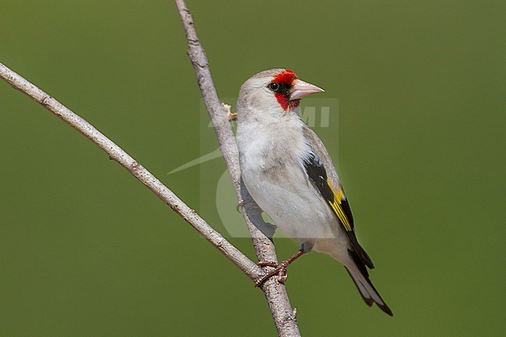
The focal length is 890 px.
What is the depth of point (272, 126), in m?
0.40
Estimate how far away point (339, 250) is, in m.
0.43
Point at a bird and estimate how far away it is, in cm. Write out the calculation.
Location: (296, 176)
Endpoints: (250, 78), (388, 314)
Size in pixels = sqrt((388 - 250)**2 + (314 - 78)**2) = 273 px
Physical size ~ 12.3 cm
Depth = focal length * physical size / size in pixels = 890 * 12.3 / 273 = 40.1 cm
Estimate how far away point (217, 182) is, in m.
0.42
